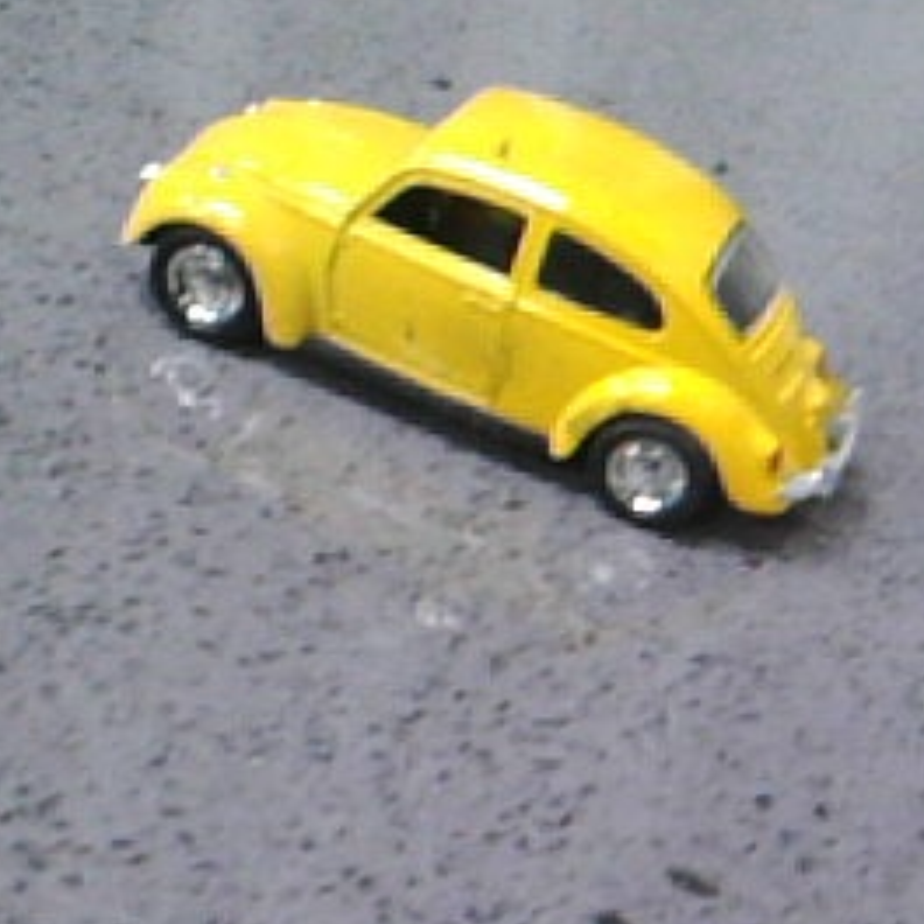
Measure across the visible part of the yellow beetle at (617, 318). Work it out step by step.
Real size ≈ 10.5 cm
Opposite edges: (196, 140), (854, 418)
Size in the image = sqrt((854 - 196)^2 + (418 - 140)^2) = 714 px
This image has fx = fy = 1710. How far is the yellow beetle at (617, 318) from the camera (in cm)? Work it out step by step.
Depth = focal length * real size / size in the image = 1710 * 10.5 / 714 = 25.1 cm
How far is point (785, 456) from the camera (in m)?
0.244
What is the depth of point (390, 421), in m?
0.252
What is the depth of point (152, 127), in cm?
30.1
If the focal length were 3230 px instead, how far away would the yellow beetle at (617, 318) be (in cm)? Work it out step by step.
Depth = focal length * real size / size in the image = 3230 * 10.5 / 714 = 47.5 cm
